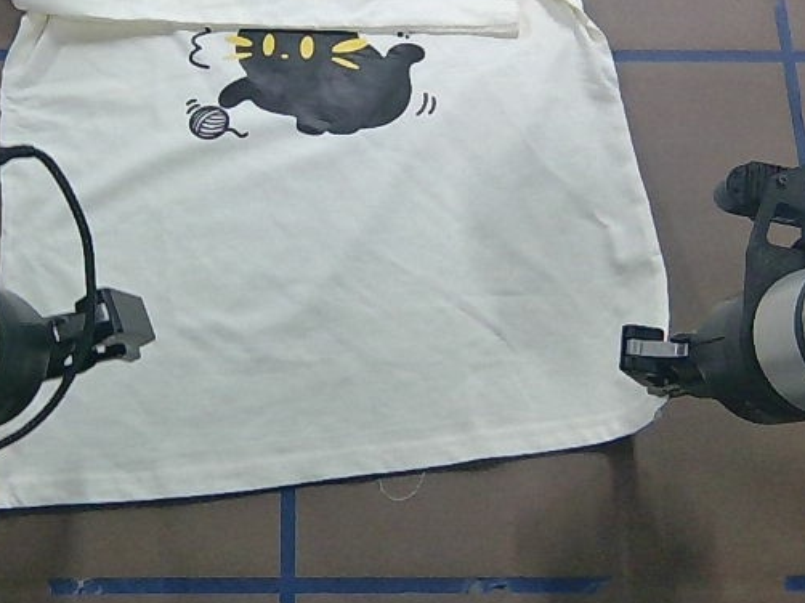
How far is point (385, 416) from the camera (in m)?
0.795
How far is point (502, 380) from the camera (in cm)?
80.6
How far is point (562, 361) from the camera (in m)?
0.813
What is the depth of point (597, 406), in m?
0.794
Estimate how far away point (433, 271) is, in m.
0.833
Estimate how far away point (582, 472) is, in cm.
78.8
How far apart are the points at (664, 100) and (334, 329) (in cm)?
32.3
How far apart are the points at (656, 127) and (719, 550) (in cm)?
31.8
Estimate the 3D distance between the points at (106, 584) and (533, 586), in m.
0.288
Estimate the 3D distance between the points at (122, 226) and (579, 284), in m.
0.345
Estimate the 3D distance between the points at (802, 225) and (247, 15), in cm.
47.0
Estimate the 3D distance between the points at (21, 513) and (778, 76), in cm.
66.5
